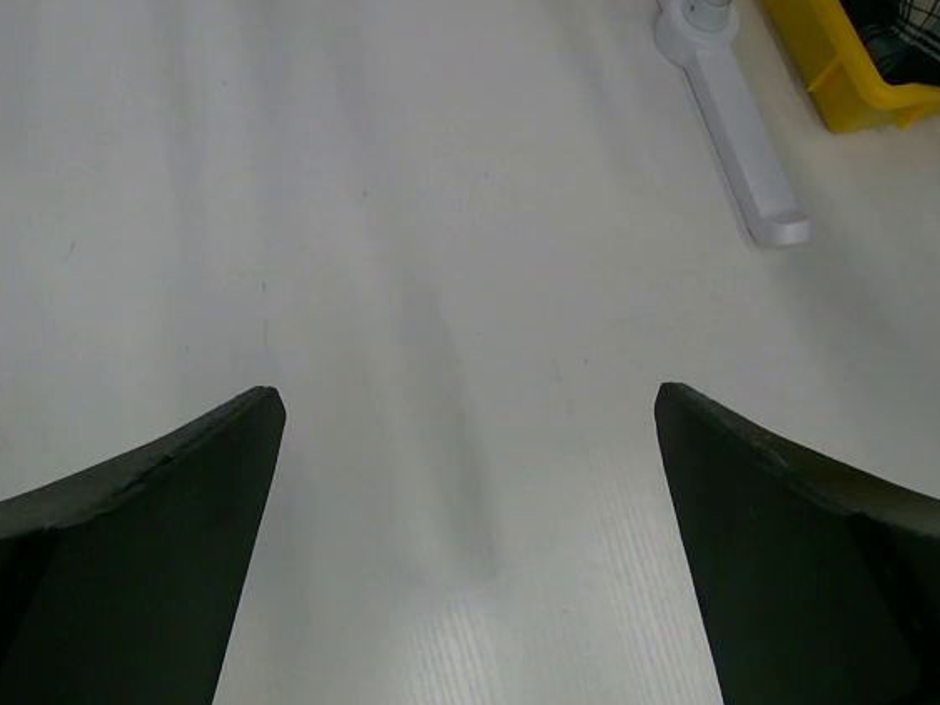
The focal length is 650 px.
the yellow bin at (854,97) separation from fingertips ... 0.448 meters
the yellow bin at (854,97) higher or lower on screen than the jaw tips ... higher
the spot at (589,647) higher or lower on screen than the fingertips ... lower
